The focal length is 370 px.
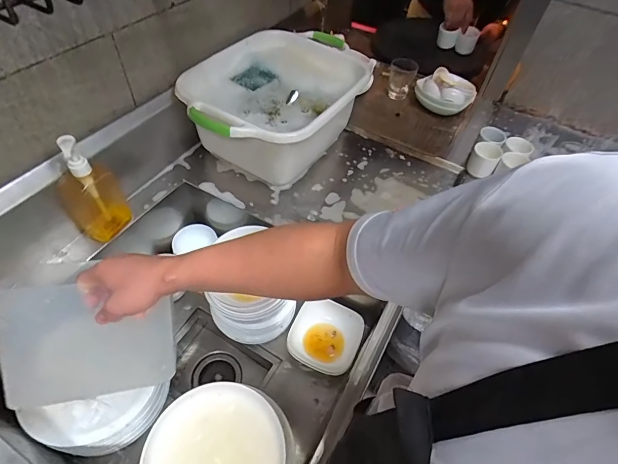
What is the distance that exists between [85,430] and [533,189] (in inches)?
28.92

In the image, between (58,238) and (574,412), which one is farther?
(58,238)

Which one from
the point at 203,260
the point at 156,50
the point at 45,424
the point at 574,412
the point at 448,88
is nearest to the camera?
the point at 574,412

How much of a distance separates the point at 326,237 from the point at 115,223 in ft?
1.80

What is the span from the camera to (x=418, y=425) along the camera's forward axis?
0.21 m

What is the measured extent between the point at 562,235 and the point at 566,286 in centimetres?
2.7

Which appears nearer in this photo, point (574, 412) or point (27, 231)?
point (574, 412)

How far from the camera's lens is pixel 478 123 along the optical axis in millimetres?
1098

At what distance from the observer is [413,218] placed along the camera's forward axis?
33.2 centimetres

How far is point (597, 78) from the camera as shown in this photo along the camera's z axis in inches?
38.90

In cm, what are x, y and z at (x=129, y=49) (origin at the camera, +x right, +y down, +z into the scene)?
(-34.3, -34.9, 70.3)

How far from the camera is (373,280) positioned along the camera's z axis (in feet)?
1.17

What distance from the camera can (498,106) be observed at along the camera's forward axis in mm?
1157

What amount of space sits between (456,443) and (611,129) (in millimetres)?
1201

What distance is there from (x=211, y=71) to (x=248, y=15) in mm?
369

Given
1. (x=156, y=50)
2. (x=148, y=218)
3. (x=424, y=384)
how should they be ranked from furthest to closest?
1. (x=148, y=218)
2. (x=156, y=50)
3. (x=424, y=384)

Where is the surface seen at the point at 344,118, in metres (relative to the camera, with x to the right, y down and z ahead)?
(0.091, -0.291, 0.939)

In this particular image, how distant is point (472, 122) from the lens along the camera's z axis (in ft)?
3.58

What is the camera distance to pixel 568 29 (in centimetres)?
89.4

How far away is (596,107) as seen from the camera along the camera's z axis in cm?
104.3

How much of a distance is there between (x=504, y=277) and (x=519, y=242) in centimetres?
2.3

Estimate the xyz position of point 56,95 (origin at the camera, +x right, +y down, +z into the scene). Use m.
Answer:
(-0.430, -0.232, 0.624)
